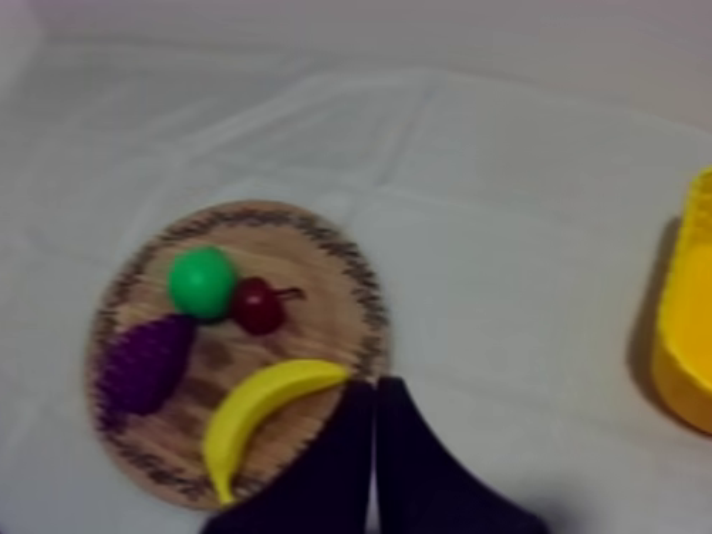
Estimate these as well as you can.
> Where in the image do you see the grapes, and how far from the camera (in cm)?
(145,362), 45.6 cm
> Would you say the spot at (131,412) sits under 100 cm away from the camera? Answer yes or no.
Yes.
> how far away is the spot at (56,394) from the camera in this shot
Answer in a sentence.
In this image, the depth of the spot at (56,394) is roughly 51.0 cm.
